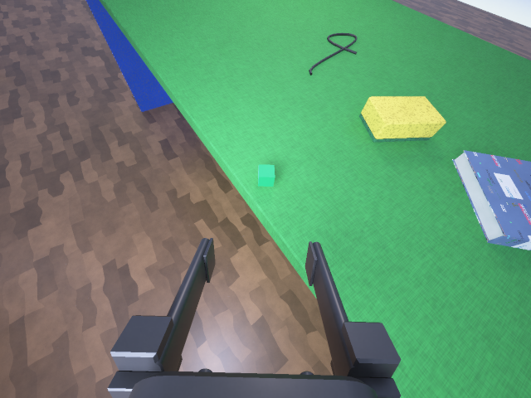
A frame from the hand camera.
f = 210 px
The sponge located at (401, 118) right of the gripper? yes
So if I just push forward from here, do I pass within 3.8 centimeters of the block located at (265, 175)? yes
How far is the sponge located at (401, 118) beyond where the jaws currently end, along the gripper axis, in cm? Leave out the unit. 20.7
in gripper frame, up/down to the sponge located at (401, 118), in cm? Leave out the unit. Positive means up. 7.2
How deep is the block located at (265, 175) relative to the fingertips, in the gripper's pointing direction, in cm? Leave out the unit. 12.1
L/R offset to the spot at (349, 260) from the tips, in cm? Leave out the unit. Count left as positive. -9.4
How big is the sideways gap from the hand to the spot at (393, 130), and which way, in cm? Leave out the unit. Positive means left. -19.3
